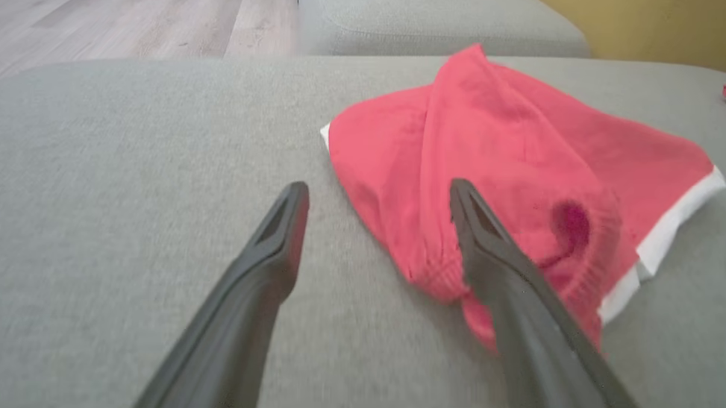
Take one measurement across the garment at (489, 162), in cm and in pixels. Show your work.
True size ≈ 19.5 cm
Opposite edges: (401, 91), (638, 283)
Apparent size = √((638 - 401)² + (283 - 91)²) = 305 px
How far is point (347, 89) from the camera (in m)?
0.355
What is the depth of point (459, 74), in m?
0.282
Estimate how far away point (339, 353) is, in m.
0.171
